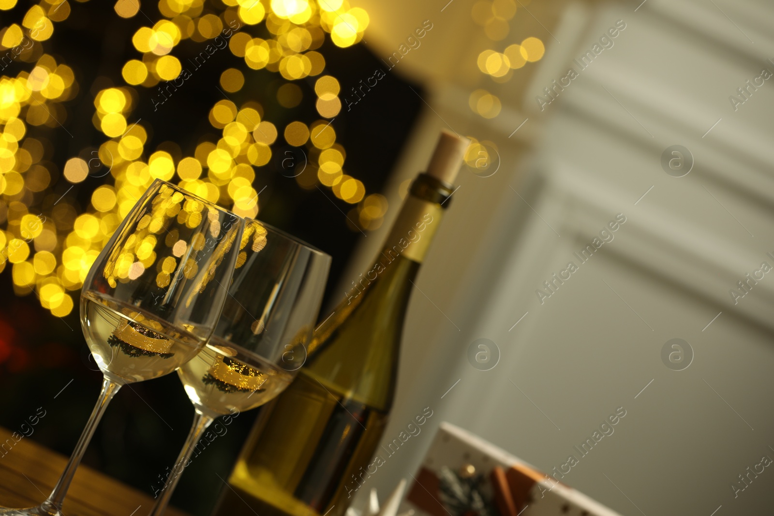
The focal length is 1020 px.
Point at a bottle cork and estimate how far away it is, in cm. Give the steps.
Position in the image: (447, 156)
Edge pixels: (439, 179), (456, 135)
Span in the image = √((456 − 439)² + (179 − 135)²) = 47 px
True span ≈ 3.2 cm
Depth = focal length × true span / span in the image = 1020 × 3.2 / 47 = 69.4 cm
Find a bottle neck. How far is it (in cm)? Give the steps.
Position in the image: (417, 220)
Edge pixels: (385, 264), (438, 180)
Span in the image = √((438 − 385)² + (264 − 180)²) = 99 px
True span ≈ 6.7 cm
Depth = focal length × true span / span in the image = 1020 × 6.7 / 99 = 69.0 cm
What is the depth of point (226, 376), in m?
0.57
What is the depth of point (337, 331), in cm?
76.8
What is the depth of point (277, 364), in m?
0.58
